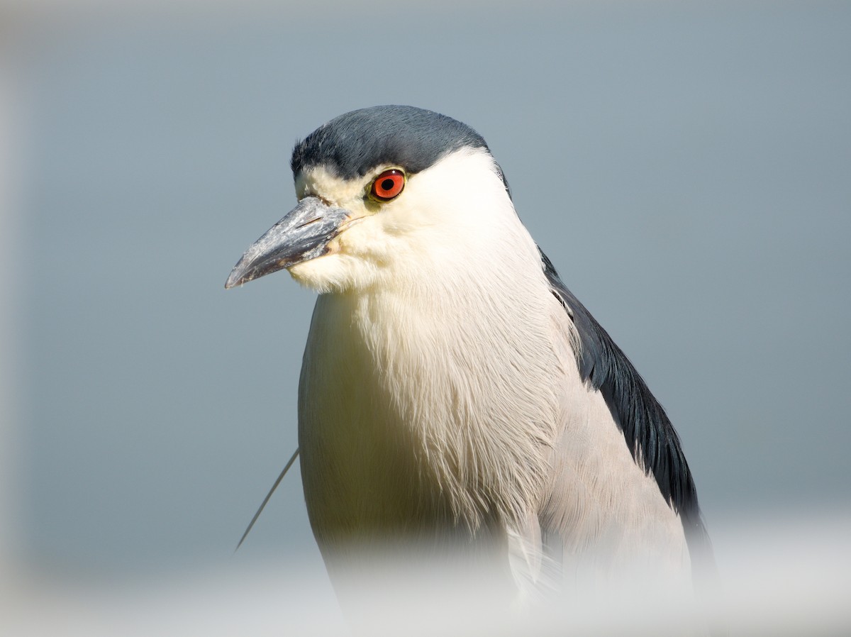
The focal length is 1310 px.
depth to the bird = 51.3 centimeters
distance from the bird @ x=464, y=372 to the surface at x=360, y=466 = 5.7 centimeters
distance camera to the surface at x=318, y=148 = 49.5 centimeters
camera-to-surface at x=376, y=497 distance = 52.6 centimeters
d(the surface at x=376, y=497, the surface at x=370, y=398) = 4.2 centimeters
